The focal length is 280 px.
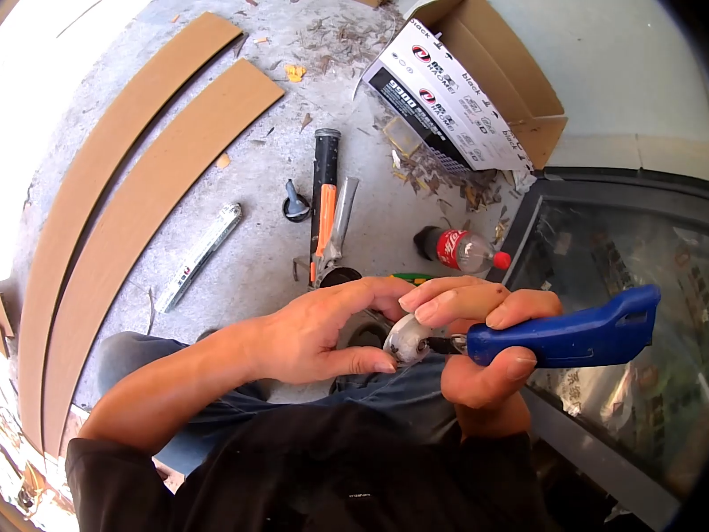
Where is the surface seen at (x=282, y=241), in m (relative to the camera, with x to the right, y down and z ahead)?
(-0.166, -0.056, 0.615)

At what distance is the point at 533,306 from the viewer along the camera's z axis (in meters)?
0.12

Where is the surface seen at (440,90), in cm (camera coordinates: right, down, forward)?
(17.7, -34.7, 44.7)

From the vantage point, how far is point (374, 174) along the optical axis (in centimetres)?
66.2

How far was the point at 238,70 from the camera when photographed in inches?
18.51

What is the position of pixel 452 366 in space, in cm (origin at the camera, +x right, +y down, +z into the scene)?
(7.3, 7.3, 18.4)

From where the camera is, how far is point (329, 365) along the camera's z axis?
207mm

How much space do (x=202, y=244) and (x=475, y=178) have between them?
754mm

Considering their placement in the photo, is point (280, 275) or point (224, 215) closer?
point (224, 215)

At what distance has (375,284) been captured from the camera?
22.0 centimetres

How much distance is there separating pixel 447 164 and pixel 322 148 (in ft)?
1.19

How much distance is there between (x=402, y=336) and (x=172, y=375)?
0.670 feet

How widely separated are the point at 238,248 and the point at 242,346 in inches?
16.78

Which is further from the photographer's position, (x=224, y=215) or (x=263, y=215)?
(x=263, y=215)

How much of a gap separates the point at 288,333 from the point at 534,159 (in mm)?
569

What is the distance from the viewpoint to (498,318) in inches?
5.34

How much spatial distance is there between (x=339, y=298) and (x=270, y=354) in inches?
2.94

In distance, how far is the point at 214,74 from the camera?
476 millimetres

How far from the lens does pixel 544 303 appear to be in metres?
0.12

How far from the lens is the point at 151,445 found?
183 mm
